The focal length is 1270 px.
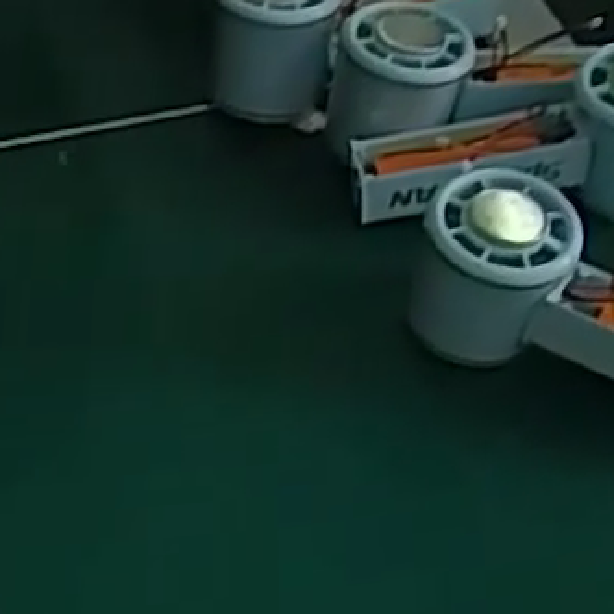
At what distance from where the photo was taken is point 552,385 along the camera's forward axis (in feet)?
1.69

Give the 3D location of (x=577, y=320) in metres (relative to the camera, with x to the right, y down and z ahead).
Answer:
(0.101, 0.006, 0.492)

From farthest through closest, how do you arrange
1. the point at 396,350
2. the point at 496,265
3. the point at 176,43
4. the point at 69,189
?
the point at 176,43 > the point at 69,189 > the point at 396,350 > the point at 496,265

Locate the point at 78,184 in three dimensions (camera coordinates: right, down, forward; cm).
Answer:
(-10.8, -5.8, 60.2)

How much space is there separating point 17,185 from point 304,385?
17.2 cm

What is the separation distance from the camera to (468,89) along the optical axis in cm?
57.8

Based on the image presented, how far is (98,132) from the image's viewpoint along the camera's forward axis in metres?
0.61

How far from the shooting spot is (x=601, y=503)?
52.6 cm

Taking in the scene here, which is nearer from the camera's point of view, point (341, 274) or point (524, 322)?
point (524, 322)

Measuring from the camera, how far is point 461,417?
20.90 inches

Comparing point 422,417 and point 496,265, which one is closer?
point 496,265

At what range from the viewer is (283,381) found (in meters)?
0.54

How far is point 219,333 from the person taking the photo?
546 mm

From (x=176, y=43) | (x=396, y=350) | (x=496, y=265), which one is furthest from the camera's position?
(x=176, y=43)

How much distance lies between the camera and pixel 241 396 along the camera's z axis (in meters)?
0.54

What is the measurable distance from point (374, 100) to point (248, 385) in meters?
0.14

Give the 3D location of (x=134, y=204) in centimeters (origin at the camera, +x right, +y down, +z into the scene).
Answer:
(-8.2, -4.8, 60.0)

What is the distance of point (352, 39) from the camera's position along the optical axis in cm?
56.2

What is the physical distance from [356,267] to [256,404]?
0.07m

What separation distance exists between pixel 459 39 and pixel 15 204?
211 millimetres

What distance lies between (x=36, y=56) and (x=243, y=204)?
0.26 m

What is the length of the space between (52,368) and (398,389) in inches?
5.78

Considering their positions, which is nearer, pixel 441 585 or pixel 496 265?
pixel 496 265
